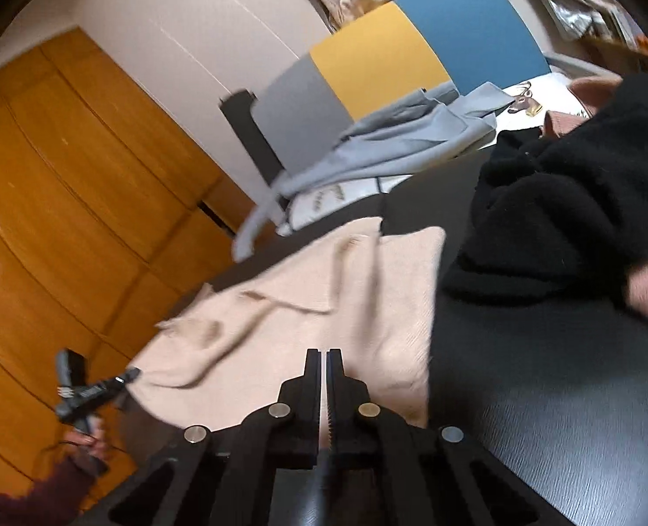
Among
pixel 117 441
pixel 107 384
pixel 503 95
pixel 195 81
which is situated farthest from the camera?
pixel 195 81

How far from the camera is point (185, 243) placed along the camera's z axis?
121.0cm

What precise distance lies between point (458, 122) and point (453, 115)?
1.98 inches

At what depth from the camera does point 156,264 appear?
1.067m

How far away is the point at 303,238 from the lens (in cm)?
49.1

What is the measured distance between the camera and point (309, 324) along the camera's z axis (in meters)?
0.262

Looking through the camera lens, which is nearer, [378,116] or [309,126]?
[378,116]

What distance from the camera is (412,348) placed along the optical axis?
189 mm

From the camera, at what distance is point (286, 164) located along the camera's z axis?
1.080 meters

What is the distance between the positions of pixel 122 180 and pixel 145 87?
700 mm

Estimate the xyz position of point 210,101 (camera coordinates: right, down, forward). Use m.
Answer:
(-0.611, -0.886, 1.179)

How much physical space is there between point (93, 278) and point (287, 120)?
103.0cm

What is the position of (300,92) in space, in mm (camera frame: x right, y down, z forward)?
(-88, -645, 867)

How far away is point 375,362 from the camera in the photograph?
19.4cm

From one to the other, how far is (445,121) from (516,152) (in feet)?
1.501

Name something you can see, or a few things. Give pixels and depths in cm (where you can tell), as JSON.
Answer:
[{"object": "dark table", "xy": [548, 394]}, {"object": "black garment", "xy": [561, 205]}, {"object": "beige sweater", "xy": [311, 328], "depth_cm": 25.5}]

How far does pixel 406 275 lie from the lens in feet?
0.788
